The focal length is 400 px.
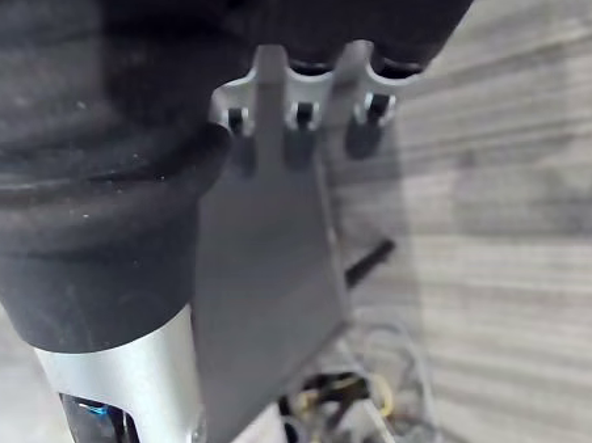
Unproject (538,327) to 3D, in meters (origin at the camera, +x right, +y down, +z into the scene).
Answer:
(0.390, 0.170, 0.659)

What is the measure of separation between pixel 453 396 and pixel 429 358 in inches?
3.42

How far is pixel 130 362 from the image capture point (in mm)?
60

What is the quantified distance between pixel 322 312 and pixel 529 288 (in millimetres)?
349

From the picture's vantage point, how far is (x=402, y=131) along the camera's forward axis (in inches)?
26.90

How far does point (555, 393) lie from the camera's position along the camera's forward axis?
2.232 feet

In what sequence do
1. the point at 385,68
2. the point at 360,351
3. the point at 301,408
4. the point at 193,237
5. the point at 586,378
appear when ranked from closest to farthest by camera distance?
the point at 193,237 → the point at 385,68 → the point at 586,378 → the point at 360,351 → the point at 301,408

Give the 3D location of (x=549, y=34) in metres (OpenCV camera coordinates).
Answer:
(0.325, -0.241, 0.521)

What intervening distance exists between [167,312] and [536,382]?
806 mm

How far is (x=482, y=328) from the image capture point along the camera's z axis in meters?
0.72

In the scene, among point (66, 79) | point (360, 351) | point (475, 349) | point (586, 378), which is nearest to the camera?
point (66, 79)

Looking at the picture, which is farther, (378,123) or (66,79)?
(378,123)

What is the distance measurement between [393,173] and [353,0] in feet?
2.22

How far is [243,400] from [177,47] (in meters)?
0.45

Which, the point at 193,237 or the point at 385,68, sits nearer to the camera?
the point at 193,237

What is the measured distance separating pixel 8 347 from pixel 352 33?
30.9 cm

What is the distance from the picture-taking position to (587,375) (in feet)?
2.09

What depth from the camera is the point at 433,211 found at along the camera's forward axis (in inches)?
27.47

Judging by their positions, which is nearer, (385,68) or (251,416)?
(385,68)

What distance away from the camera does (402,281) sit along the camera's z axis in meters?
0.79

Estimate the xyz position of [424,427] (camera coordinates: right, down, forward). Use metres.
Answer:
(0.281, 0.452, 0.881)

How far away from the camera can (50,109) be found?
1.50 inches

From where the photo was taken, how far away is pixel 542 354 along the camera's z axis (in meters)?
0.67
